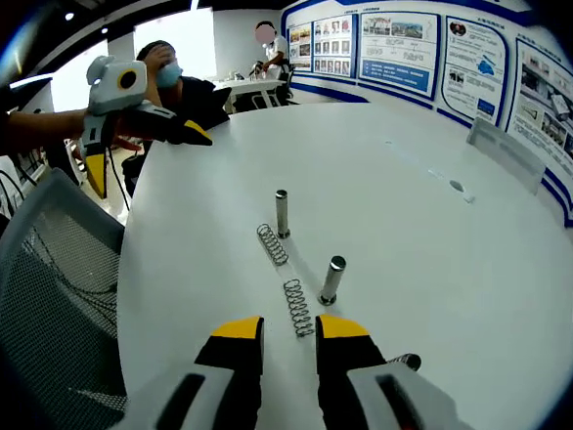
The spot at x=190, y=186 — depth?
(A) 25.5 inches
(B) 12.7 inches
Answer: B
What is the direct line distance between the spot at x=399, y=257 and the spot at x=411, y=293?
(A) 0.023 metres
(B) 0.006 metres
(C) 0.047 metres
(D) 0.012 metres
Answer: C
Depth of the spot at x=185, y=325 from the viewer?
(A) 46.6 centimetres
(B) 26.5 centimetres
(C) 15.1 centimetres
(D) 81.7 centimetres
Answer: C
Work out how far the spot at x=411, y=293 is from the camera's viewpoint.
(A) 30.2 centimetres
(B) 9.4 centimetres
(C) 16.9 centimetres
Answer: C
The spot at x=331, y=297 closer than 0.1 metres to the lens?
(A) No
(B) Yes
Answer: A
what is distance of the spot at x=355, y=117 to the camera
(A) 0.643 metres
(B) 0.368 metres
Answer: A
